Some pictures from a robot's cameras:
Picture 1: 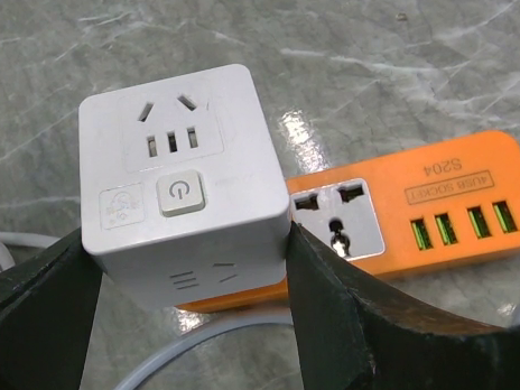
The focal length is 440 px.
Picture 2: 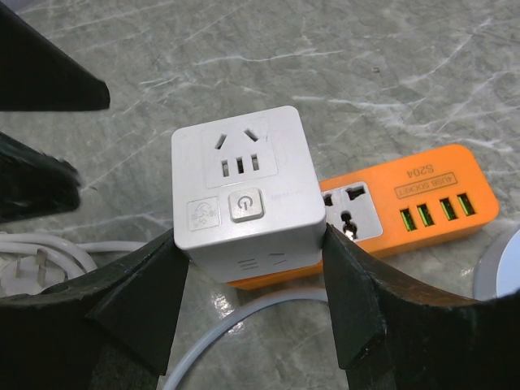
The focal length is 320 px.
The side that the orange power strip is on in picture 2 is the right.
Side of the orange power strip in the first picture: right.
